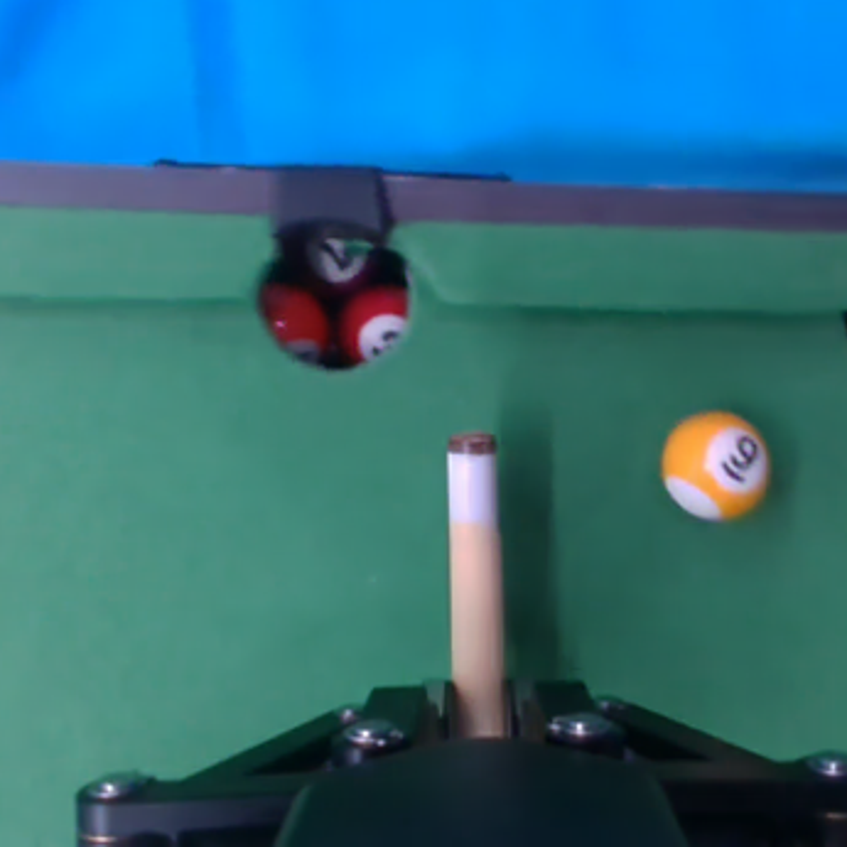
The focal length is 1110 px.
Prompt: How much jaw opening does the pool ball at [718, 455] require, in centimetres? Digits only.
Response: 2.5

